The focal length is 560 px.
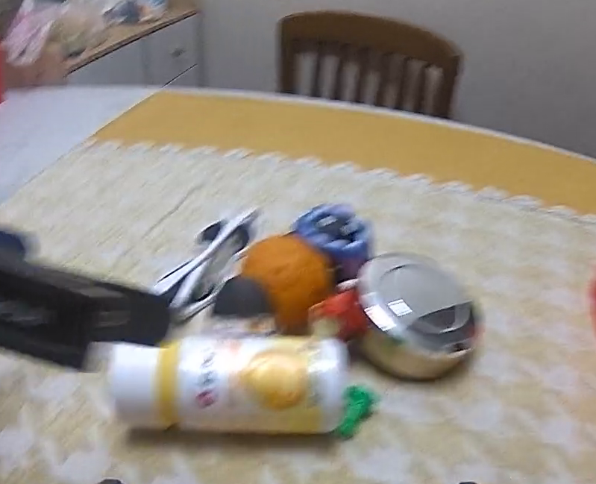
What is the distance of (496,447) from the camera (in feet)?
0.84

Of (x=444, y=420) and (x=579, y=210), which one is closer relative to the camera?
(x=444, y=420)

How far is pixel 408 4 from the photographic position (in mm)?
1180

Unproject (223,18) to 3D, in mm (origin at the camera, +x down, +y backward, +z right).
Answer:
(-556, -1279, -176)

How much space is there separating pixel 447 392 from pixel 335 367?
0.273 feet

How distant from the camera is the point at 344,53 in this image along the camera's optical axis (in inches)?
49.01

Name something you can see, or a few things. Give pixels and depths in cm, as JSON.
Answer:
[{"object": "bottle", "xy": [229, 386], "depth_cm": 23.4}]

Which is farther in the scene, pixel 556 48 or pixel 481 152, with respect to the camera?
pixel 556 48

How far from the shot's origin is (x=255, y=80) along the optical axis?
1353 mm

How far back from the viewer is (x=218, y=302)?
28.5 cm

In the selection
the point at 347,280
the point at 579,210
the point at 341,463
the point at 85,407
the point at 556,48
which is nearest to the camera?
the point at 341,463

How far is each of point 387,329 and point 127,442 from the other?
14.2cm

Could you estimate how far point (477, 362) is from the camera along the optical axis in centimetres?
30.8

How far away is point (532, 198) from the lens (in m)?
0.50

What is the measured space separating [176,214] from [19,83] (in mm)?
528

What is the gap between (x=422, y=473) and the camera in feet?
0.79

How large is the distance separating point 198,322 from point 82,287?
0.20 meters

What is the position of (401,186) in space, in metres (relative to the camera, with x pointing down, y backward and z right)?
(-0.051, -0.493, 0.092)
